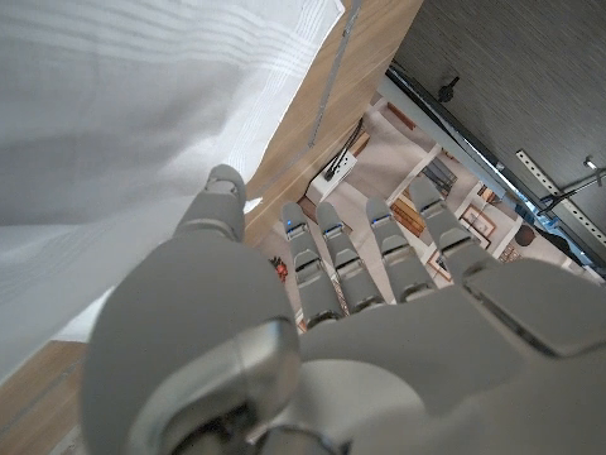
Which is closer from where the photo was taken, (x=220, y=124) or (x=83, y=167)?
(x=83, y=167)

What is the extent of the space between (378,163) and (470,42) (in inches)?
49.06

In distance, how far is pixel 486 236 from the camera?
75.6 centimetres

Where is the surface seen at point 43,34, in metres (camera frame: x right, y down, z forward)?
(-0.099, -0.068, 0.117)

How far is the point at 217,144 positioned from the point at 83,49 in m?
0.134

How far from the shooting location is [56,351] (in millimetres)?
296

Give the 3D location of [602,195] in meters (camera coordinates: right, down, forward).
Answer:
(1.671, -0.164, 1.468)

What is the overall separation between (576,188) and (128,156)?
2186 mm

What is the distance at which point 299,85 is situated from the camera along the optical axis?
307 millimetres

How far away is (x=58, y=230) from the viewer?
19.0 centimetres

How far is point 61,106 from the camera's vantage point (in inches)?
5.51

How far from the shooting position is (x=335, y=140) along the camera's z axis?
2.017 feet

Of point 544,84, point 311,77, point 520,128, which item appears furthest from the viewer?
point 520,128

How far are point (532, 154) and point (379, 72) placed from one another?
170.4 centimetres

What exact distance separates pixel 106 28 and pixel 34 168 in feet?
0.246

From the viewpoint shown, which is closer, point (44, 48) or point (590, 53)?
point (44, 48)

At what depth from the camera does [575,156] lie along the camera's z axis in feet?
4.817

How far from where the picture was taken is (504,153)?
179.1cm

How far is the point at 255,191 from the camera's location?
17.12 inches

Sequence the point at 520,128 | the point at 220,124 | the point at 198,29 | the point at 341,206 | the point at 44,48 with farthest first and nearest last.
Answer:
the point at 520,128 > the point at 341,206 > the point at 220,124 > the point at 198,29 > the point at 44,48

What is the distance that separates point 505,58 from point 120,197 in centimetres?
189.6

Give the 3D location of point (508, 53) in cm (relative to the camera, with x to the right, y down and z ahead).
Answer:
(106.5, -82.4, 142.5)

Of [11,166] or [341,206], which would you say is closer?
[11,166]
